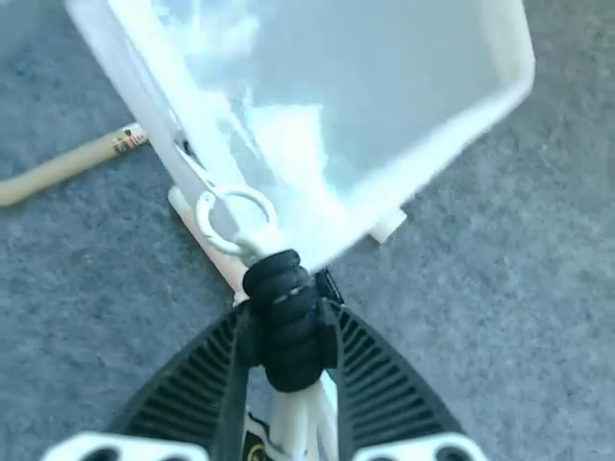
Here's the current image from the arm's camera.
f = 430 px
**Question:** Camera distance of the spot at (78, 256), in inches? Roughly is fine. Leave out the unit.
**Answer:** 8

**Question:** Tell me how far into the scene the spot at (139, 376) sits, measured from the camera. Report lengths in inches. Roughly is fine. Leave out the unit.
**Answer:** 8

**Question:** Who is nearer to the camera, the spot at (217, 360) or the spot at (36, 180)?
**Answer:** spot at (217, 360)

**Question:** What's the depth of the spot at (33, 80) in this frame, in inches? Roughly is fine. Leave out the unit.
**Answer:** 9

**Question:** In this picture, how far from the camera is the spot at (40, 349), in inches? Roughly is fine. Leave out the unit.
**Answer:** 8

